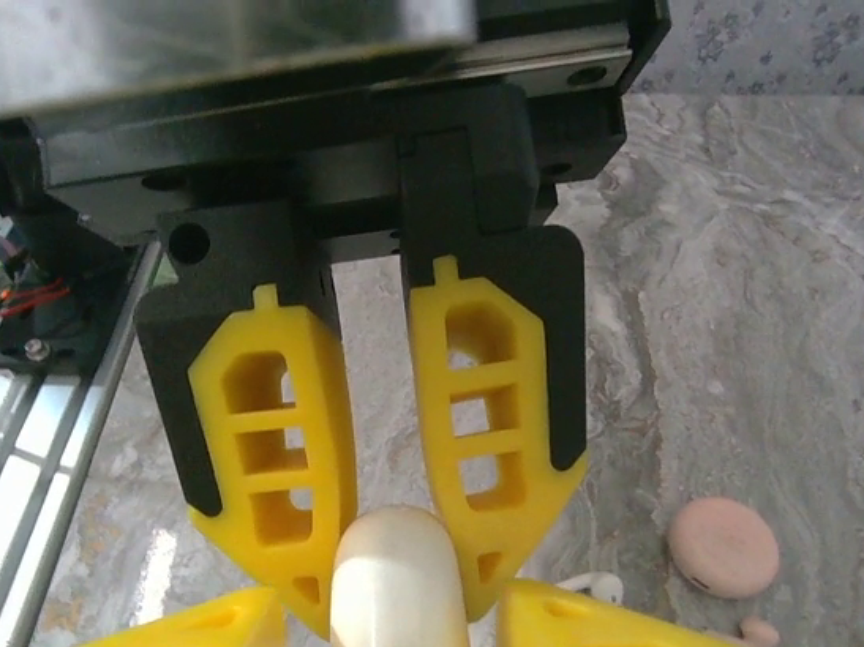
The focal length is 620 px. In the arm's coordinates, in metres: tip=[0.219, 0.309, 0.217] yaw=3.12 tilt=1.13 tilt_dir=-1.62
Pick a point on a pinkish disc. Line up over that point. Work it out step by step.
Pinkish disc: pixel (724, 548)
Where the gripper would land: (391, 612)
Offset right in the image ≈ 0.167 m
Offset up in the image ≈ 0.089 m
Image right, in the arm's axes = (cos(yaw), sin(yaw)) = (cos(3.12), sin(3.12)) = (-1.000, 0.022)
Image up, in the arm's axes = (-sin(yaw), cos(yaw)) = (-0.022, -1.000)
Move = offset right · image right + offset up · image up = 0.167 · (-1.000, 0.022) + 0.089 · (-0.022, -1.000) = (-0.169, -0.085) m
Target = tip + move = (0.219, 0.309) + (-0.169, -0.085) = (0.050, 0.224) m
Distance to move = √((-0.169)² + (-0.085)²) = 0.189 m
Lined up already (within 0.02 m)? 0.189 ≥ 0.02, so no
